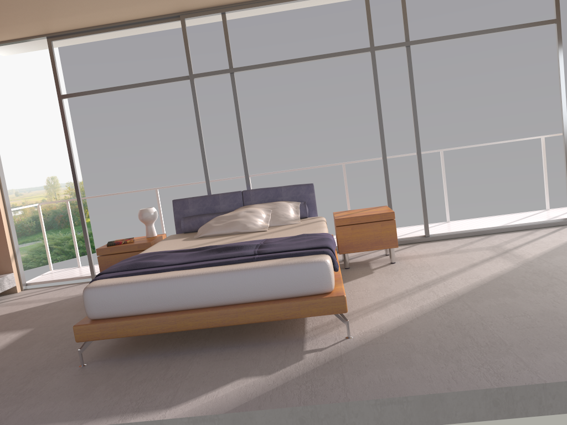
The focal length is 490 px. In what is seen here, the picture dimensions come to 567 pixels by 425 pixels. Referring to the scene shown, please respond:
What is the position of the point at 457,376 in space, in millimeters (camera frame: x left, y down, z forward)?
(-947, 893, 2671)

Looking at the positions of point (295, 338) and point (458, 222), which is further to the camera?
point (458, 222)

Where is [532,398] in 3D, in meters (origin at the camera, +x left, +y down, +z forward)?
(-1.27, 0.94, 2.50)

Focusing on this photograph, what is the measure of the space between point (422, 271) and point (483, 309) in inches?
48.5

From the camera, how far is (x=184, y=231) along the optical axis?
18.4ft

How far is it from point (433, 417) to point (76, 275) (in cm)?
545

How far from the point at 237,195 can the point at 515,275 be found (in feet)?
9.96

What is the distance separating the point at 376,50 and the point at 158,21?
2.67m

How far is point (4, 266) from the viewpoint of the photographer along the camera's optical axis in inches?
251

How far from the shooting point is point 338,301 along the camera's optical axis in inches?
133

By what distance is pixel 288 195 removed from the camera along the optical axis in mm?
5676

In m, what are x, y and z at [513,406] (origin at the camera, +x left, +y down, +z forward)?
(-1.18, 0.99, 2.51)

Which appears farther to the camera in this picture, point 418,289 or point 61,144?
point 61,144

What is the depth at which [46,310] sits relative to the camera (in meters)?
5.28

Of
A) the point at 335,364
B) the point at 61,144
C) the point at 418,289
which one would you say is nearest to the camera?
the point at 335,364

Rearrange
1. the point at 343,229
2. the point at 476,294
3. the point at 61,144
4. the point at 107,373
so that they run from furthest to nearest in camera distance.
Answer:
the point at 61,144, the point at 343,229, the point at 476,294, the point at 107,373

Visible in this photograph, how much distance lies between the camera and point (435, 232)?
20.4 ft

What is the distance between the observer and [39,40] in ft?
20.5

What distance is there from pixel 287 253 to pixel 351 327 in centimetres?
72

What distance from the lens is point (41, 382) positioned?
11.1 ft

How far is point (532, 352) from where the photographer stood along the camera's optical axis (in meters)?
2.83

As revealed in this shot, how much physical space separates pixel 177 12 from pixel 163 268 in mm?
3584

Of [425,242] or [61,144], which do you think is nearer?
[425,242]
